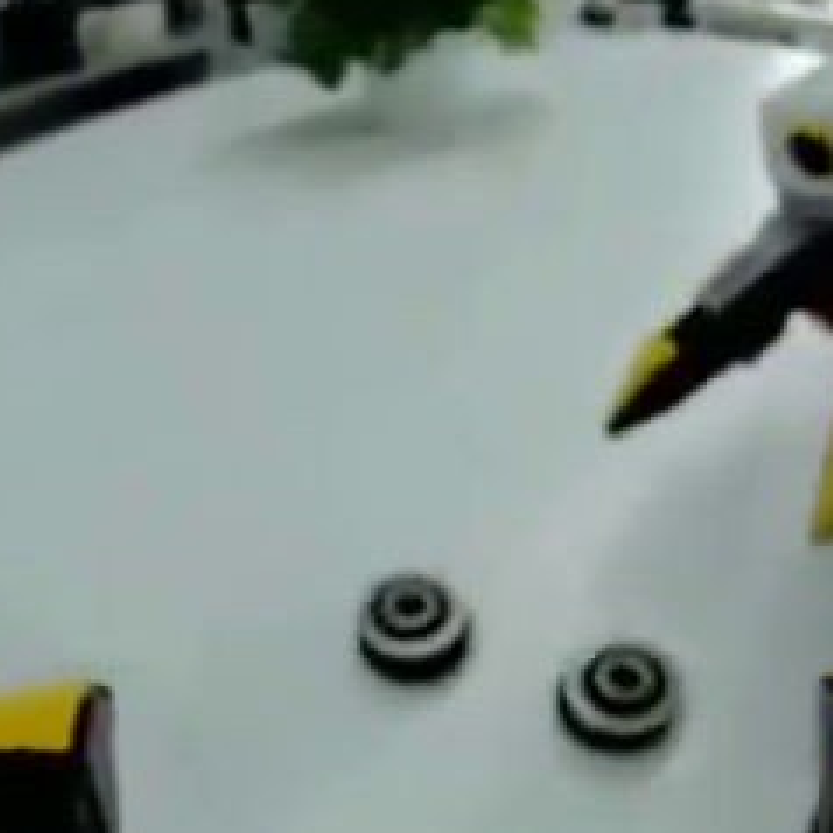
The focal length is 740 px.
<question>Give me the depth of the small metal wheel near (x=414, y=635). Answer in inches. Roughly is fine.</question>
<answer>Roughly 10 in from the viewpoint.</answer>
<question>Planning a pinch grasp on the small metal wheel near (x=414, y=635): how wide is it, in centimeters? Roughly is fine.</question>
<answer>I'd put it at 4 cm.</answer>
